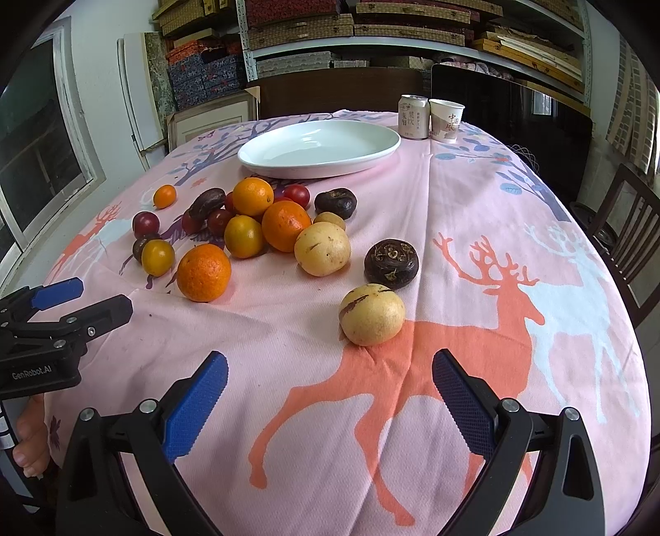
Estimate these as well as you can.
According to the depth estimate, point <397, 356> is 15 cm from the camera.
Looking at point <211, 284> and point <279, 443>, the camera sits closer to point <279, 443>.
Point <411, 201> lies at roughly 27 cm from the camera.
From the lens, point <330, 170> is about 28 cm away.
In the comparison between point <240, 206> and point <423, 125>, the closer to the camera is point <240, 206>.
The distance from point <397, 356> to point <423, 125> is 46 cm.
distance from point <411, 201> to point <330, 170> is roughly 10 cm
